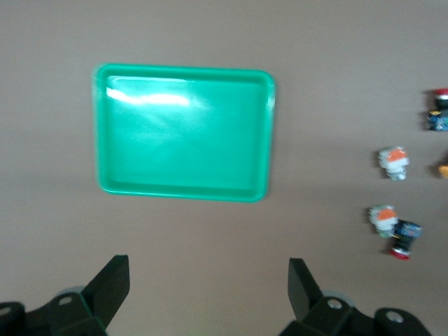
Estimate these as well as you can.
1. Describe the move, relative to the hand, that would put the fingertips at the green tray @ (185, 133). Report lengths in centimetres.
Left by 7.1 cm; up by 10.4 cm; forward by 39.0 cm
